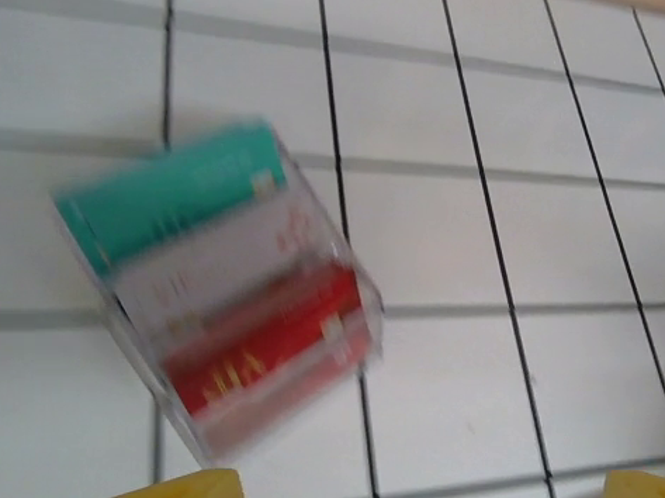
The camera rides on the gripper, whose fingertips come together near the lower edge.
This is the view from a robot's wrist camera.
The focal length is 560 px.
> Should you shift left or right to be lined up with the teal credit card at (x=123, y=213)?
left
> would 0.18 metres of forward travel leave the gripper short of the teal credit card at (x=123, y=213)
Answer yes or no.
no
